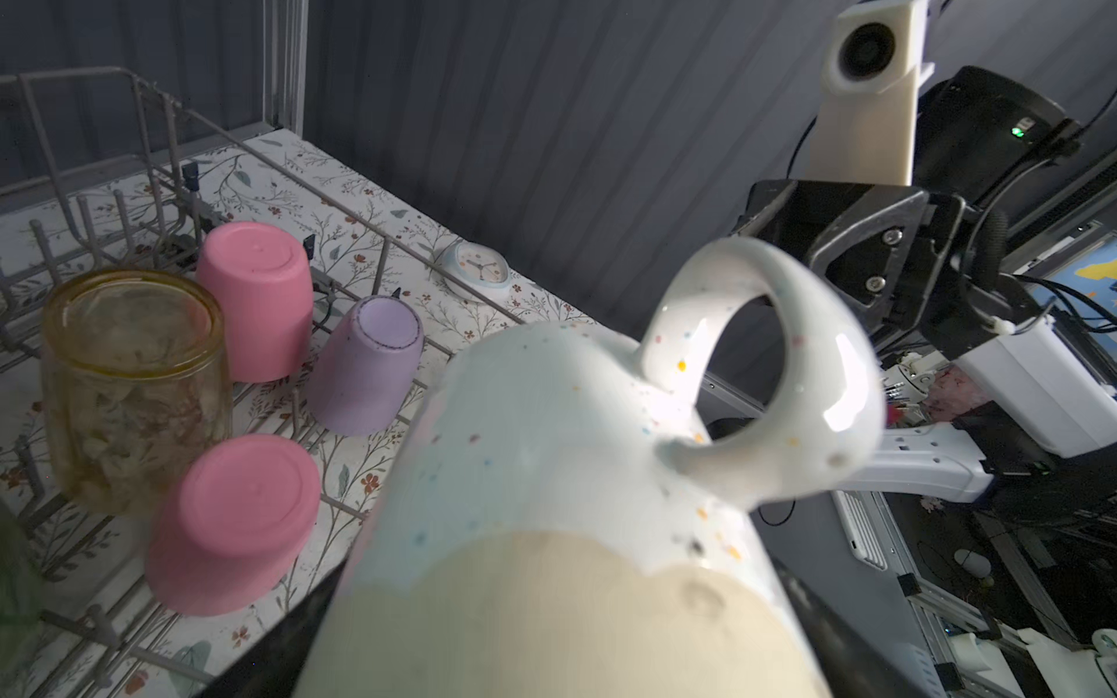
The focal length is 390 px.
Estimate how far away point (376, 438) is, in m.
0.391
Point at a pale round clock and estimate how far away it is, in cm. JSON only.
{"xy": [471, 263], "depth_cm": 58.2}
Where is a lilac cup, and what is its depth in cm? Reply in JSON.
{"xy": [358, 384], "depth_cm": 29.5}
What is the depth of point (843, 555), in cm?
63.0
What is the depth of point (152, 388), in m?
0.181
